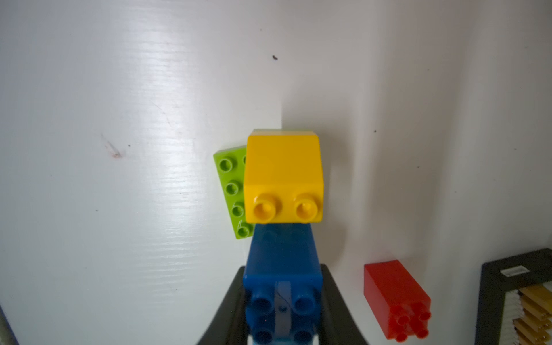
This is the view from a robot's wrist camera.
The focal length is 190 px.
**Question:** What distance is the red brick located at (394,296) from the camera at?
**Answer:** about 0.144 m

**Question:** pixel (72,292) vs the yellow brick located at (283,176), which is further away
**Answer:** pixel (72,292)

**Question:** Need the farther of pixel (388,140) and the blue brick located at (282,256) from the camera.
**Answer:** pixel (388,140)

**Question:** Distance of pixel (63,162) from the lens?
**Answer:** about 0.129 m

